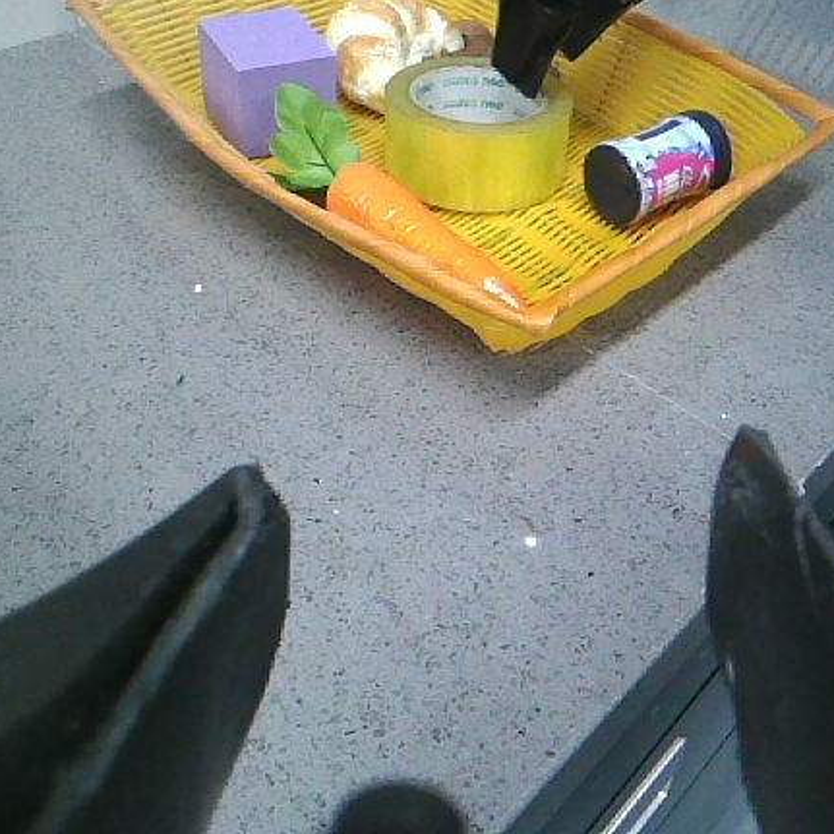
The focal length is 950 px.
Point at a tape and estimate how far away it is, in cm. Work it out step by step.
Location: (475, 134)
Edge pixels: (386, 131), (569, 131)
Size in the image = 569 - 386 = 183 px
True size ~ 10.6 cm
Distance from the camera = focal length * true size / size in the image = 950 * 10.6 / 183 = 55.0 cm
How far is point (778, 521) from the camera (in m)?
0.098
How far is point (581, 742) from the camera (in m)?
0.322
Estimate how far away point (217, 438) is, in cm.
41.6
